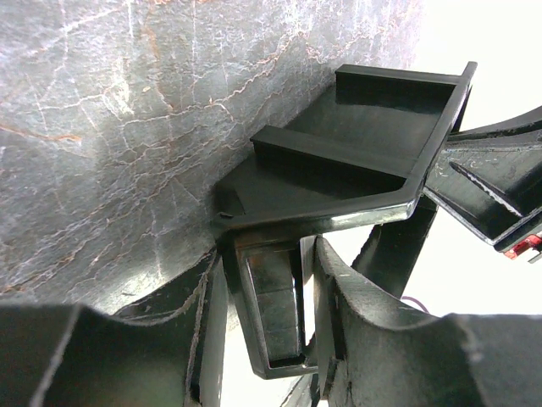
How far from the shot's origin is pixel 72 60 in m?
0.09

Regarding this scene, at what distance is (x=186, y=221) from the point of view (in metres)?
0.14

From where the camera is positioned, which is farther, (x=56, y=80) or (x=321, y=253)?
(x=321, y=253)

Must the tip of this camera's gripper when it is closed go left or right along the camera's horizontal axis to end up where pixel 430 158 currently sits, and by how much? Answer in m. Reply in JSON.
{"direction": "right", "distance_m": 0.063}

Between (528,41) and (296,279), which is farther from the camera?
(528,41)

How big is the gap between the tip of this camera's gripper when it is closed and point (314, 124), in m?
0.07

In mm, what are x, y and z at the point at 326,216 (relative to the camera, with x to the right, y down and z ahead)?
(17, 4, 110)

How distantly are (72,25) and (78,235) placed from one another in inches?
2.31

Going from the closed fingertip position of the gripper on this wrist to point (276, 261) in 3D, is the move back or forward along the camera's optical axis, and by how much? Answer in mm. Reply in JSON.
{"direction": "back", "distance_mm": 27}

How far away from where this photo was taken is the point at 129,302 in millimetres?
126

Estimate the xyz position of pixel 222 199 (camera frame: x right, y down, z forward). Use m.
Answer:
(-0.024, -0.002, 0.146)

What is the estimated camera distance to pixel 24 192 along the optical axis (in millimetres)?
86

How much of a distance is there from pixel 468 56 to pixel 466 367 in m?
0.64

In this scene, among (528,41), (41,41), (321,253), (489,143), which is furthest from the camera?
(528,41)

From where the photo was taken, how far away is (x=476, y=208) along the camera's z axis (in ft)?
0.68

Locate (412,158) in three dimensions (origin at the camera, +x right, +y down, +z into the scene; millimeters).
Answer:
(54, -18, 130)

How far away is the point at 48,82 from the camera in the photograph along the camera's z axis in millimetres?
83

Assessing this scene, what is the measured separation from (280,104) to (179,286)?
0.12 metres

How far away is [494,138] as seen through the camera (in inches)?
7.41

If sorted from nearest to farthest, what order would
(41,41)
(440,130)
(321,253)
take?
(41,41), (321,253), (440,130)

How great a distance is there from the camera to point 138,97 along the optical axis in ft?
0.34

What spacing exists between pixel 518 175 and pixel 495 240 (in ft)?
0.13

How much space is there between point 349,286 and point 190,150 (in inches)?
3.14

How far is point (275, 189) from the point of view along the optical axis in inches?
5.25

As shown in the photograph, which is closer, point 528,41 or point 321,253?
point 321,253

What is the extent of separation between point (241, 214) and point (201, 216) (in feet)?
0.10

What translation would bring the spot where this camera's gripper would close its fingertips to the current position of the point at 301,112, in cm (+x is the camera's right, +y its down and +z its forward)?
(1.7, -7.3, 4.3)
